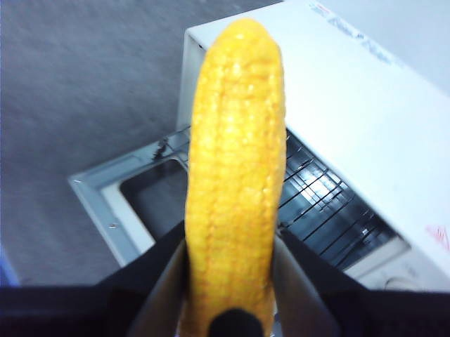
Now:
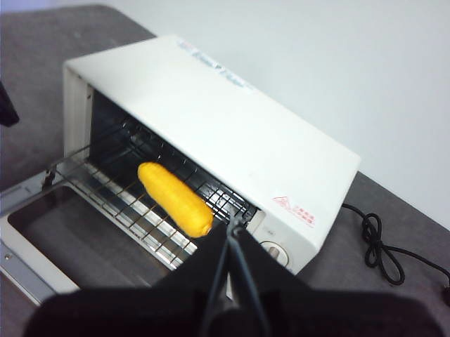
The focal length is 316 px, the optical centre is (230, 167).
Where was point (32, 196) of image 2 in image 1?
[143, 166]
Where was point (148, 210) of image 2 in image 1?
hidden
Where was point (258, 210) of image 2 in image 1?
[398, 237]
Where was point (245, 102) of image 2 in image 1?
[392, 85]
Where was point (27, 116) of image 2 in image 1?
[148, 82]
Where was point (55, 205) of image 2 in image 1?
[163, 177]
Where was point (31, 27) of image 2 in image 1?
out of view
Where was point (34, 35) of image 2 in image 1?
out of view
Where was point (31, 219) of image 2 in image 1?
[139, 188]
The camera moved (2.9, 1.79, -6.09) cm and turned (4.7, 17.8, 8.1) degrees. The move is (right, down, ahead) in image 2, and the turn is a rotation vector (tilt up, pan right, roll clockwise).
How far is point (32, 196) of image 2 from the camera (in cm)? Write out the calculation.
Match in image 1: (143, 166)
Lens distortion: small
Corrected for the turn = (143, 166) rotated by (-4.7, -17.8, -8.1) degrees = (26, 216)
Shift in y = 216 - 196 = 20 px
Pixels from centre = 216 - 167 = 49 px
Depth = (focal length × move down - pixels from centre × move ahead) / shift = (316 × 1.79 - 49 × (-6.09)) / 20 = (565.64 - (-298.41)) / 20 = 864.05 / 20 = 43.2 cm
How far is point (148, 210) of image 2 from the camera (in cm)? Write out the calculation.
Match in image 1: hidden, so can't triangulate
Estimated depth ≈ 45.7 cm
